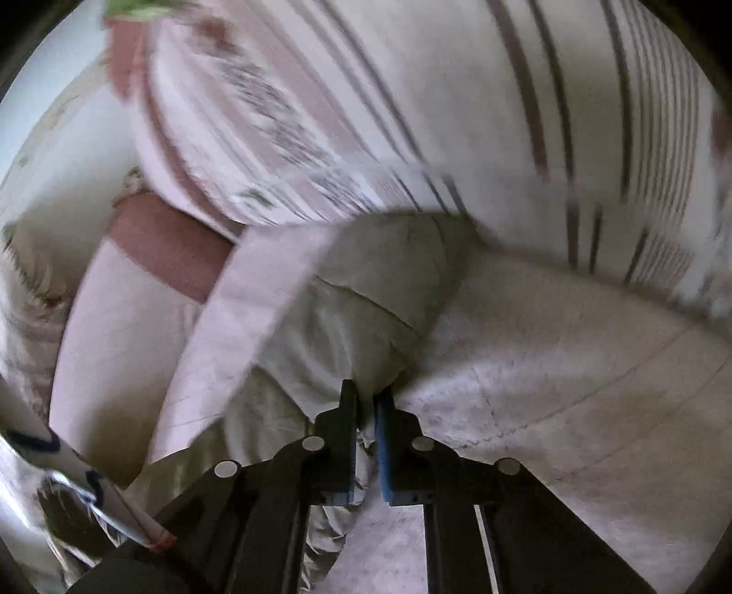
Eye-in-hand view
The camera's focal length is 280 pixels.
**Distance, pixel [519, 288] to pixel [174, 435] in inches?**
17.1

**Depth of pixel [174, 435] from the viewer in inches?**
12.1

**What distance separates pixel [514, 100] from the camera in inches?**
2.6

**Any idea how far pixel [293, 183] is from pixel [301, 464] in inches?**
8.3

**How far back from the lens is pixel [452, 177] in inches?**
4.8

